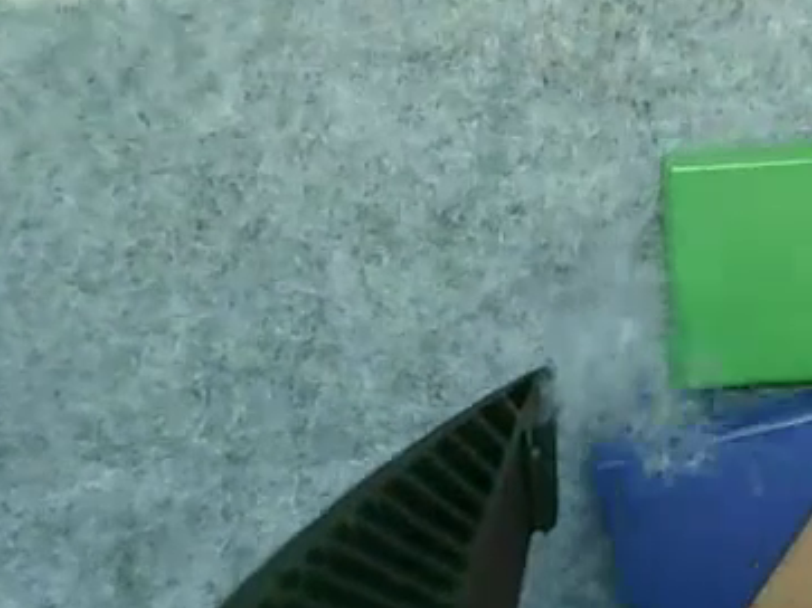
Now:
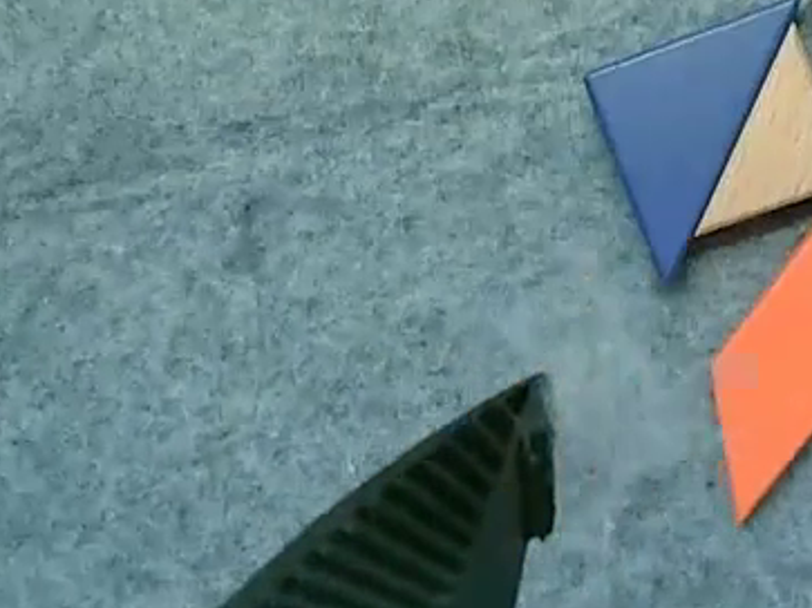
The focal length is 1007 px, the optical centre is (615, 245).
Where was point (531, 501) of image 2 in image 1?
on the gripper
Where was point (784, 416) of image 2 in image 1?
out of view
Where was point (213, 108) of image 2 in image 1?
[84, 419]
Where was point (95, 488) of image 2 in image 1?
out of view
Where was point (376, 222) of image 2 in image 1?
hidden
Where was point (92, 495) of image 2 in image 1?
out of view
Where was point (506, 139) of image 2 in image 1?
hidden
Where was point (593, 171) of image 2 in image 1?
[597, 551]
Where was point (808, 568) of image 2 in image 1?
out of view
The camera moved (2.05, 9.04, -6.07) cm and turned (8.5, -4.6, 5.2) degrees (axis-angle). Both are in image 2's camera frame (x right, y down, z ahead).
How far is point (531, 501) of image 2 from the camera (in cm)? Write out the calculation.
In image 1: it moves with the camera, so can't triangulate
Depth: about 12.0 cm
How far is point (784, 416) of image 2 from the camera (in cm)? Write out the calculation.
In image 1: out of view, so can't triangulate
Depth: about 20.6 cm
